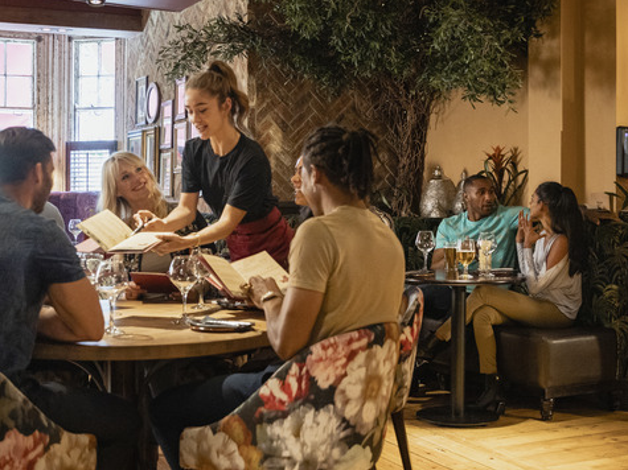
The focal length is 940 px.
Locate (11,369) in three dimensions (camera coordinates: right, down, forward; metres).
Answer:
(-0.76, 0.33, 2.39)

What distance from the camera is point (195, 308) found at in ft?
10.6

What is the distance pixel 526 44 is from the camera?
20.5 ft

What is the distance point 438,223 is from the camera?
21.3 feet

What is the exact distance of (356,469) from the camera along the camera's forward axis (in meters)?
2.40

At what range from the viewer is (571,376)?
4.97 metres

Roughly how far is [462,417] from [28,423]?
2.94 metres

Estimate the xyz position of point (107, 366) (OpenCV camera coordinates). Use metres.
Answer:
(-0.67, 0.42, 3.07)

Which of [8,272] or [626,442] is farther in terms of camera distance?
[626,442]

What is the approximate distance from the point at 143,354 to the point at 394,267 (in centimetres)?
70

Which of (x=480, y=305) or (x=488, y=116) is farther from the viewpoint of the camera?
(x=488, y=116)

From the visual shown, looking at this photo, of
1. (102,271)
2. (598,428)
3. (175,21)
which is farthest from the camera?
(175,21)

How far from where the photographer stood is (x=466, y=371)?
209 inches

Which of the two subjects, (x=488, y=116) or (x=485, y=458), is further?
(x=488, y=116)

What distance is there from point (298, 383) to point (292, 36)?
4676 mm

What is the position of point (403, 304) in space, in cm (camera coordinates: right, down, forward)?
(29, 22, 303)

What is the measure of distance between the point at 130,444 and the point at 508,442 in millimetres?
2333

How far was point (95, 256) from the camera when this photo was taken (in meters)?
3.09

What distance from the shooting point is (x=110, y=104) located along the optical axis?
1150 centimetres

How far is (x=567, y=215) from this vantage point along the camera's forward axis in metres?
4.98

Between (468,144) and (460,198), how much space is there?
52 cm

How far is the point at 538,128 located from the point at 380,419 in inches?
163

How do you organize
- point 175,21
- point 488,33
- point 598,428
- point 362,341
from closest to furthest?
1. point 362,341
2. point 598,428
3. point 488,33
4. point 175,21
